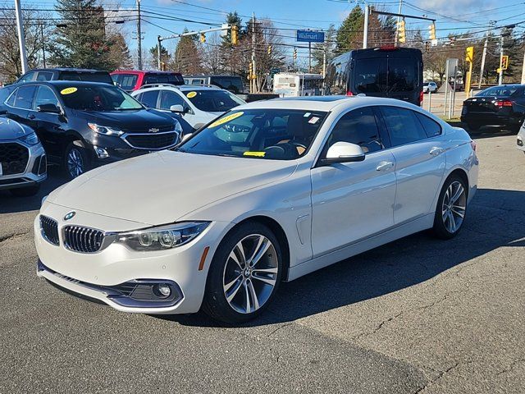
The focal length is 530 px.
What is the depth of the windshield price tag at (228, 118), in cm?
527.1
